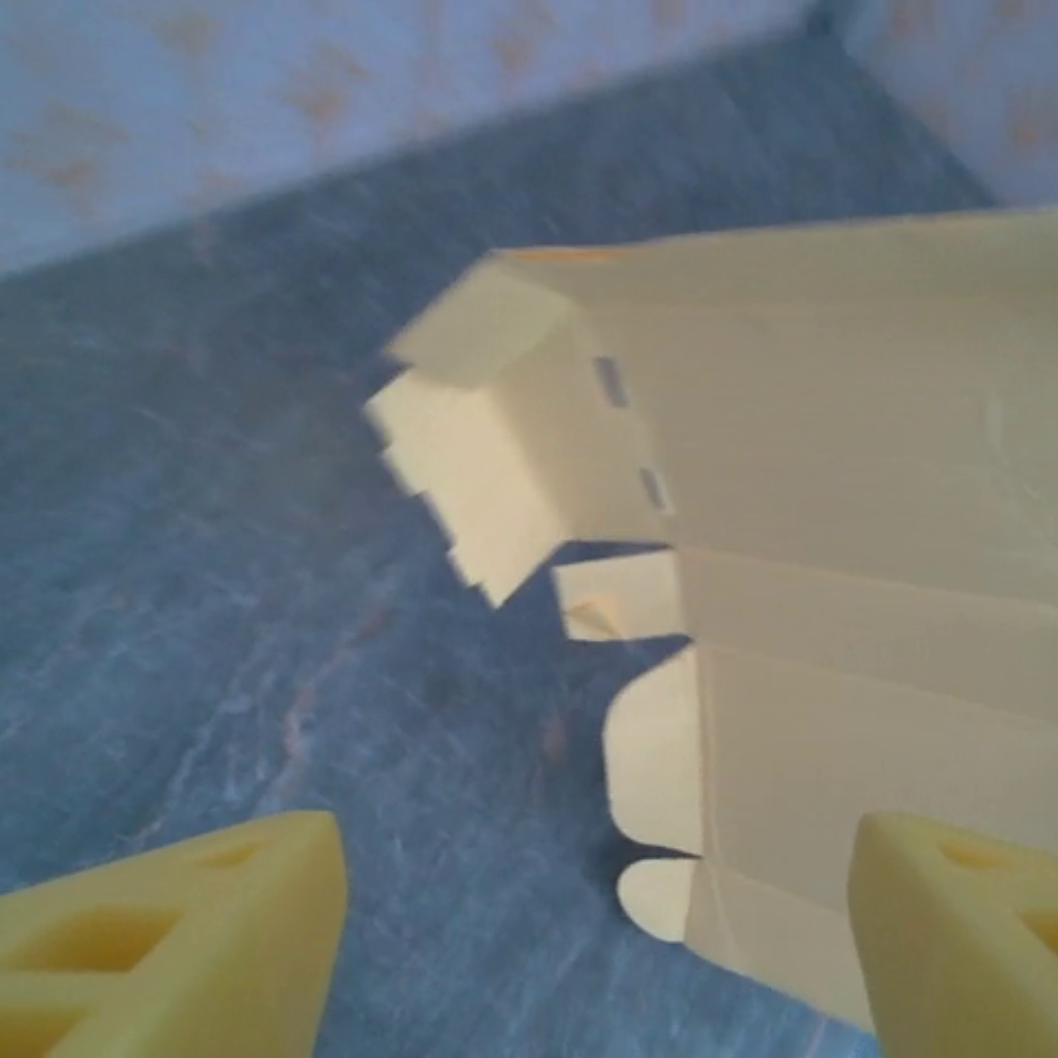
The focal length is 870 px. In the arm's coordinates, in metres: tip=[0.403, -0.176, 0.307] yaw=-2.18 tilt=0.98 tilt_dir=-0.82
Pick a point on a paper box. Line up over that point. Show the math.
Paper box: pixel (915, 450)
Where the gripper would land: (381, 959)
Error right in the picture ≈ 0.108 m
Error up in the picture ≈ 0.113 m
Picture right, in the arm's axes = (cos(yaw), sin(yaw)) = (cos(-2.18), sin(-2.18)) = (-0.572, -0.820)
Picture up, in the arm's axes = (-sin(yaw), cos(yaw)) = (0.820, -0.572)
Move = error right × picture right + error up × picture up = 0.108 × (-0.572, -0.820) + 0.113 × (0.820, -0.572) = (0.031, -0.153) m
Target = tip + move = (0.403, -0.176) + (0.031, -0.153) = (0.434, -0.329) m
Distance to move = √(0.031² + (-0.153)²) = 0.156 m
Already lined up (within 0.02 m)? 0.156 ≥ 0.02, so no
